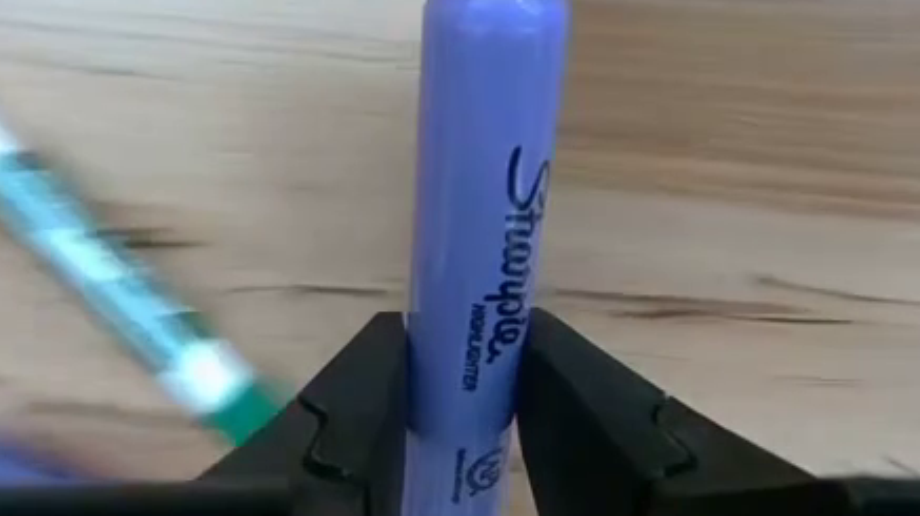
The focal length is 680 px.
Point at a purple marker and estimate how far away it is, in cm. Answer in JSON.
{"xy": [483, 156], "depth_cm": 7.6}
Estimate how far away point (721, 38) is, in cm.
10.2
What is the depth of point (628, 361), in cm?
12.4
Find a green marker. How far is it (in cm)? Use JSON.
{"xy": [51, 220], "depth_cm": 12.4}
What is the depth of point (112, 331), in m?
0.14
